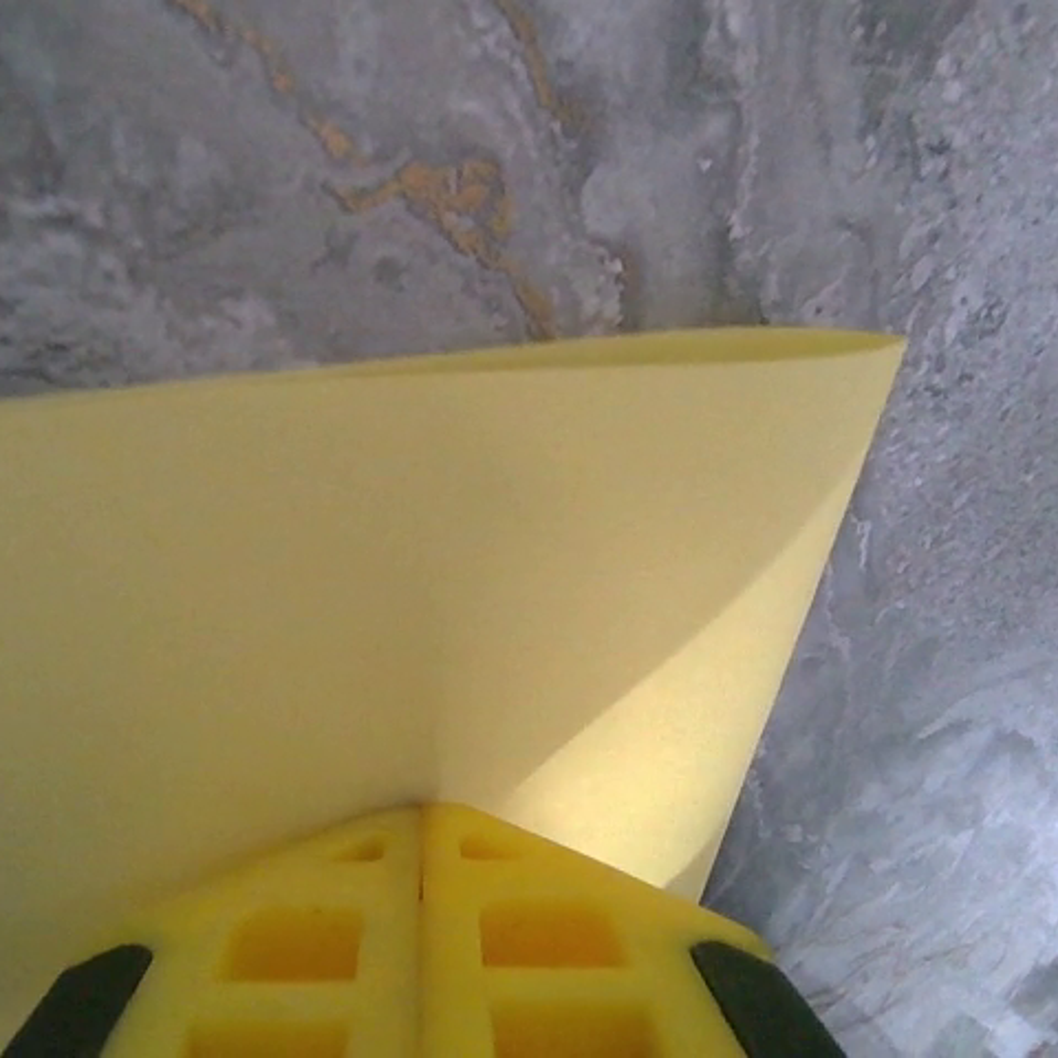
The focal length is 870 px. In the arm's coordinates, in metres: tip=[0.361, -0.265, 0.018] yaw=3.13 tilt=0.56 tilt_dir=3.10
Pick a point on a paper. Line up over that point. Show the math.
Paper: at (106, 644)
Going straight down, the gripper lands at: (409, 847)
Offset right in the picture ≈ -0.027 m
Offset up in the picture ≈ 0.037 m
Picture right, in the arm's axes = (cos(yaw), sin(yaw)) = (cos(3.13), sin(3.13)) = (-1.000, 0.012)
Picture up, in the arm's axes = (-sin(yaw), cos(yaw)) = (-0.012, -1.000)
Move = offset right · picture right + offset up · picture up = -0.027 · (-1.000, 0.012) + 0.037 · (-0.012, -1.000) = (0.027, -0.037) m
Goal = tip + move = (0.361, -0.265) + (0.027, -0.037) = (0.388, -0.302) m
Length of the move = √(0.027² + (-0.037)²) = 0.046 m
Lined up before moving (within 0.02 m)? 0.046 ≥ 0.02, so no
